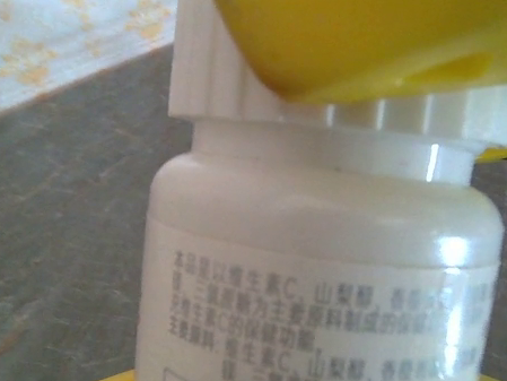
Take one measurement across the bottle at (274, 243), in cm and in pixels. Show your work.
True size ≈ 4.7 cm
Edges: (147, 226), (496, 273)
Size in pixels = sqrt((496 - 147)^2 + (273 - 226)^2) = 352 px
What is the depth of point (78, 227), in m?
0.351
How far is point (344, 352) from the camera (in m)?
0.049
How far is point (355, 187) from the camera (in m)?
0.050
